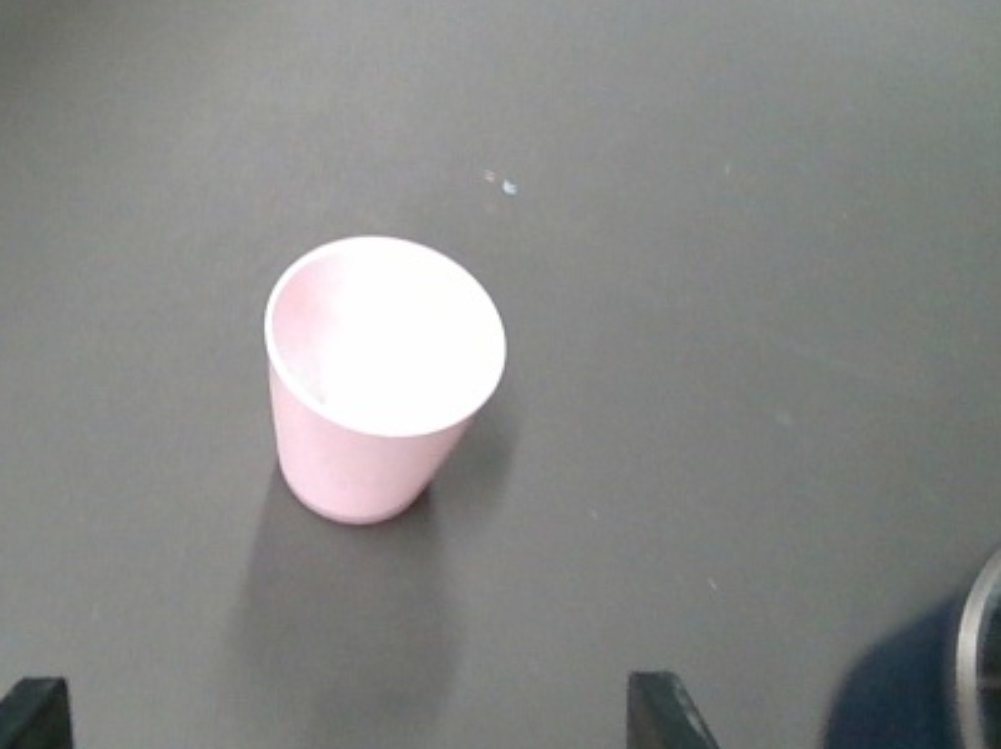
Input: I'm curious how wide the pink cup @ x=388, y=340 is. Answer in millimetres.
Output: approximately 72 mm
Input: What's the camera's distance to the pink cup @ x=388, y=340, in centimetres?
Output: approximately 34.4 cm
